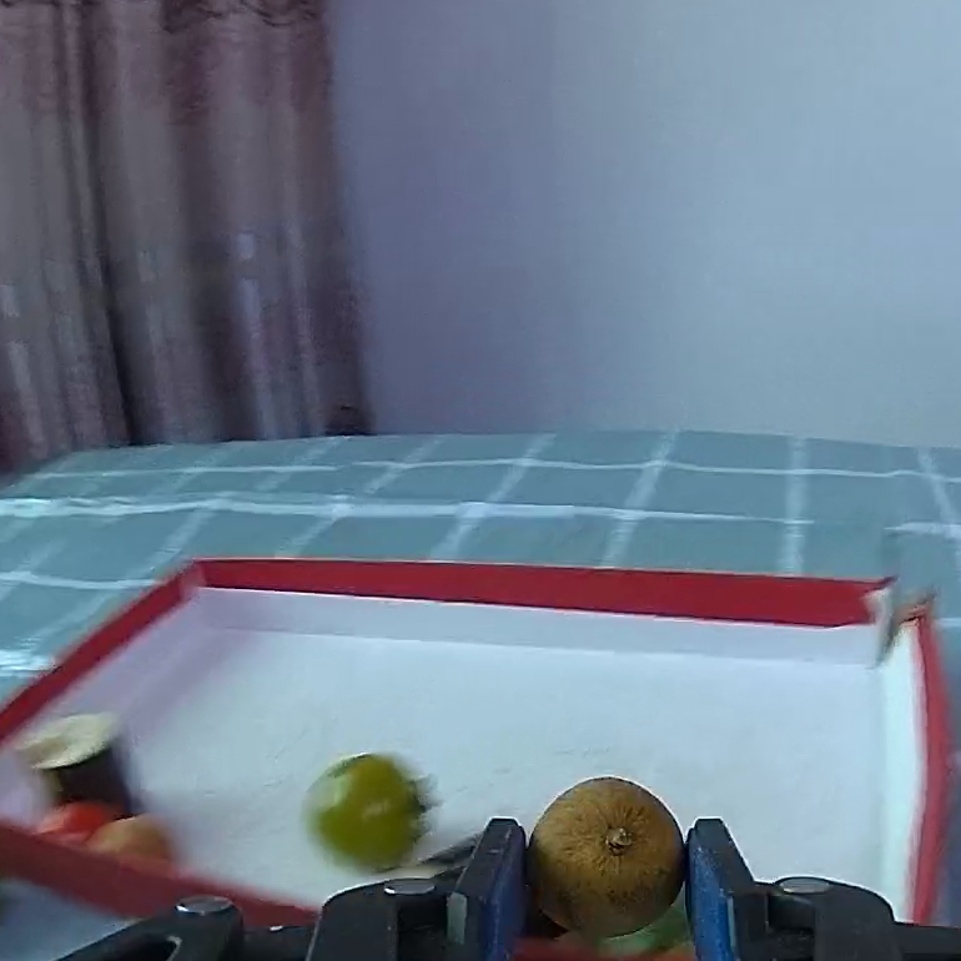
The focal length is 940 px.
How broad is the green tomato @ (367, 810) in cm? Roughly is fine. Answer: Roughly 3 centimeters
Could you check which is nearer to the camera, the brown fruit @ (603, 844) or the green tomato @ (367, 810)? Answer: The brown fruit
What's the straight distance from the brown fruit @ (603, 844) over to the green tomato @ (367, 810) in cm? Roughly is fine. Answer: Roughly 15 centimeters
